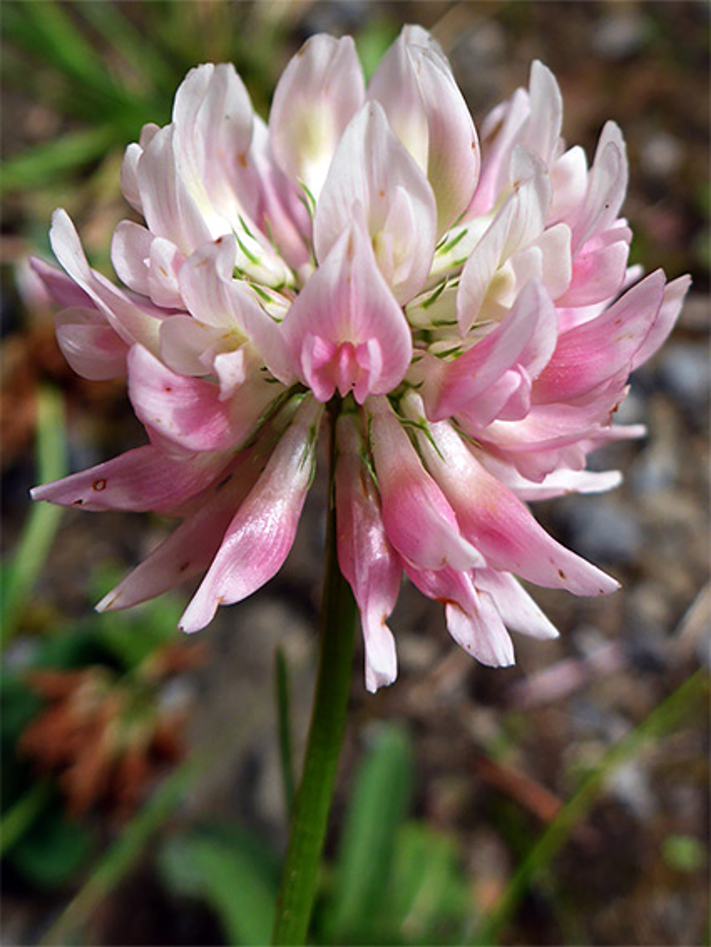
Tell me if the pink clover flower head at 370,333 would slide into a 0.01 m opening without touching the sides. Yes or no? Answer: No.
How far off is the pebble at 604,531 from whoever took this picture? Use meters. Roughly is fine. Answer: ~0.11 m.
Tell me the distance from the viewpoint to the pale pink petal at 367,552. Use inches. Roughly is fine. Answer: ~2 in.
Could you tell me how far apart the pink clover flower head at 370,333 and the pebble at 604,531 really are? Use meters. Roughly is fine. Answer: ~0.06 m.
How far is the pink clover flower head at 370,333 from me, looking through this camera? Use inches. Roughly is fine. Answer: ~2 in.
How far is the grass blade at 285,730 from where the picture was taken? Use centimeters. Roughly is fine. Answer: ~6 cm.
